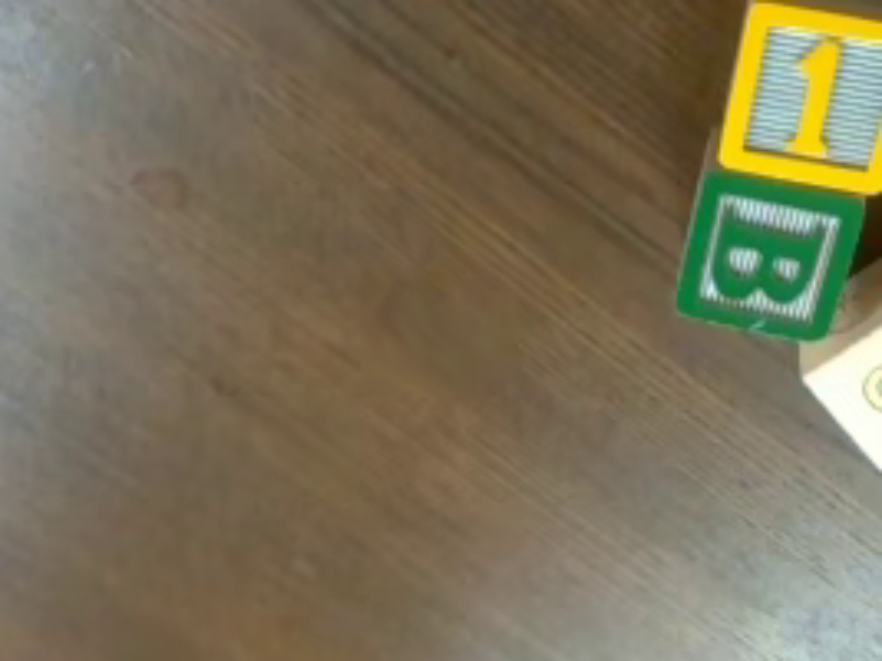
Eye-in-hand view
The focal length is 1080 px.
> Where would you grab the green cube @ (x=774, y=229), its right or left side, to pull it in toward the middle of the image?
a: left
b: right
a
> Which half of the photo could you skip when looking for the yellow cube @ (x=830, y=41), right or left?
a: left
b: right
a
